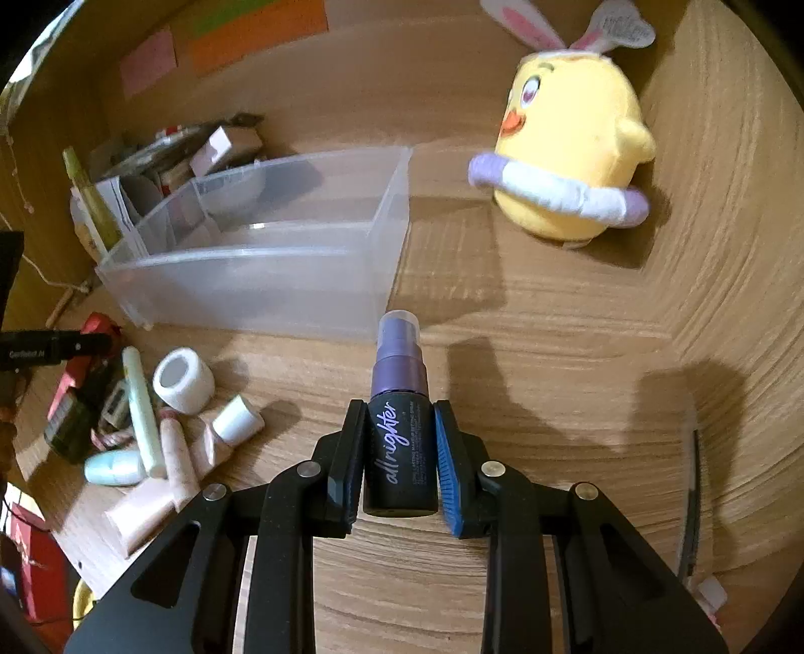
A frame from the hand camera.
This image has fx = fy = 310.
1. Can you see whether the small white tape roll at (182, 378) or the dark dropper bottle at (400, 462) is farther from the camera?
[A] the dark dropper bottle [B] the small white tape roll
B
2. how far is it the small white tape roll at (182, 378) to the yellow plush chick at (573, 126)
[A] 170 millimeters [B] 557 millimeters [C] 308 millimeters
C
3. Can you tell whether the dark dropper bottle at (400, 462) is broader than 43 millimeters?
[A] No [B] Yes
A
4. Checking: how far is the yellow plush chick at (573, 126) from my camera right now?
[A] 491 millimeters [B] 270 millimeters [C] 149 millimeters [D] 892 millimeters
C
